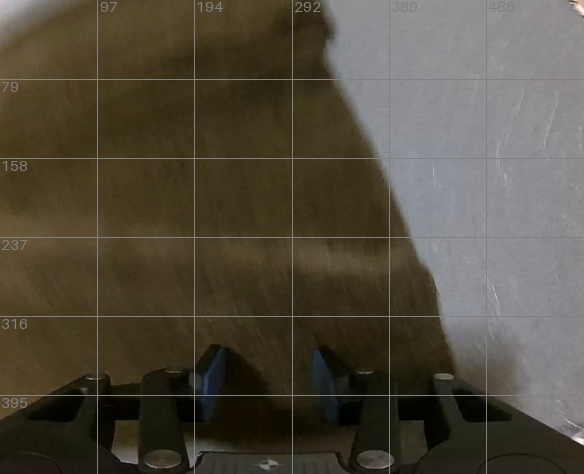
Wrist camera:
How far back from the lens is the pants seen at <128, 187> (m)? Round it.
Roughly 0.20 m.
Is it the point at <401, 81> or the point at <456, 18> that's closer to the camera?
The point at <401, 81>.
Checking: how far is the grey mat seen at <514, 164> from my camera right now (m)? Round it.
Roughly 0.21 m.
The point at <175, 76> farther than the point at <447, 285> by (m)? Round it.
Roughly 0.06 m.
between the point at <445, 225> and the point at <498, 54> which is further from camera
The point at <498, 54>.
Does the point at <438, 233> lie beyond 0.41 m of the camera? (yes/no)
No.
